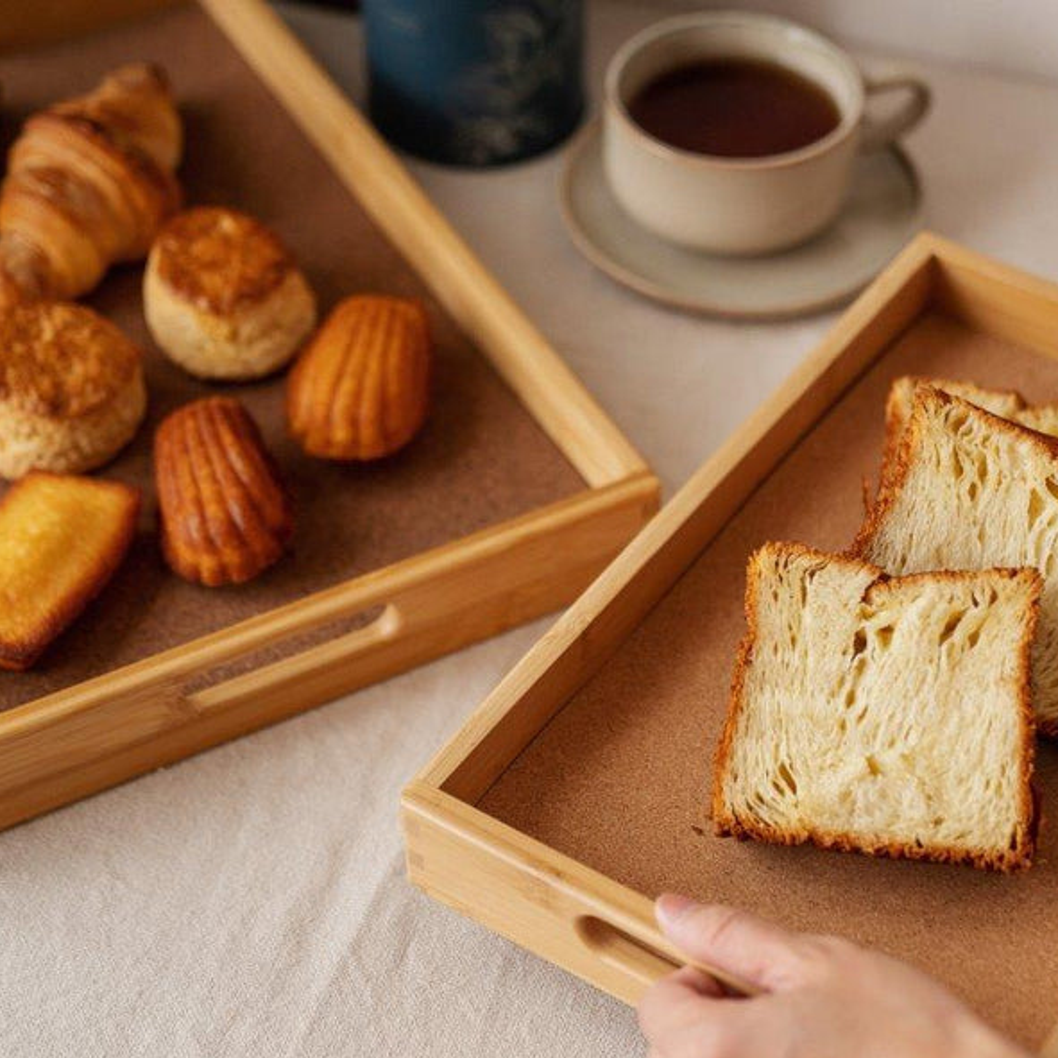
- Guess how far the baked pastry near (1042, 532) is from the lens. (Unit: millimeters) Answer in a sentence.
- The distance from the camera to the baked pastry near (1042, 532) is 968 mm.
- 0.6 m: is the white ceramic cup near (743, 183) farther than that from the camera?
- yes
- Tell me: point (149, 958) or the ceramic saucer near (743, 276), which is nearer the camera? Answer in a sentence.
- Of point (149, 958) and the ceramic saucer near (743, 276), the one in front from the camera's view is point (149, 958).
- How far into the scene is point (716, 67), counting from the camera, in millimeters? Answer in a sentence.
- Point (716, 67) is at a depth of 1197 mm.
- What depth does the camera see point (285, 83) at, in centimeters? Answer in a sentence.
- Point (285, 83) is at a depth of 123.8 cm.
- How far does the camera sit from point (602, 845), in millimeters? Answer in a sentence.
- Seen from the camera, point (602, 845) lies at a depth of 920 mm.
